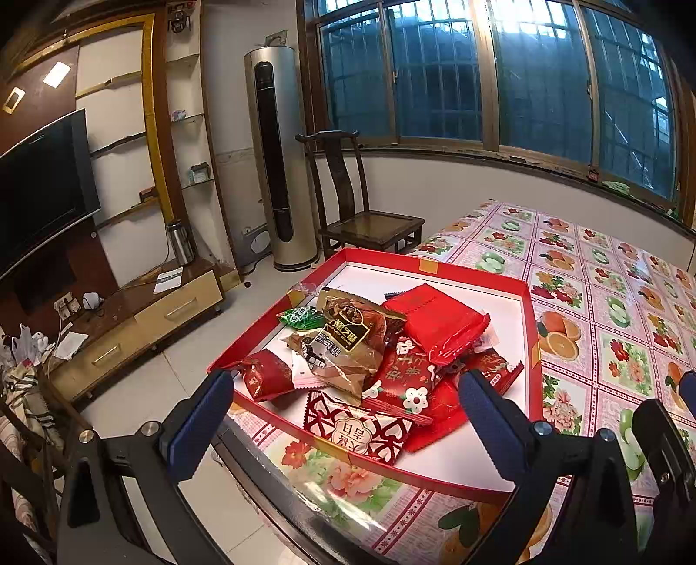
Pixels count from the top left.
Query: Pixel <299, 263> — depth?
Result: Estimated at 6.7 feet.
Query: In this image, is pixel <156, 267> over 2 feet away from the camera? Yes or no?
Result: yes
Query: Pixel <449, 118> or pixel <520, 123>: which one is farther away from the camera?
Result: Pixel <449, 118>, by depth.
Query: How far away from the viewer does pixel <253, 262> sit?
Result: Roughly 6.9 feet.
Query: In this picture, how far from the camera is pixel <395, 173>?
Result: It's 5.1 feet away.
Query: What's the distance from my viewpoint to pixel <193, 146>?
Result: 4.6 feet, roughly.
Query: Give the 3D distance separating pixel <193, 146> and pixel <520, 123>.
Result: Estimated: 6.7 feet.
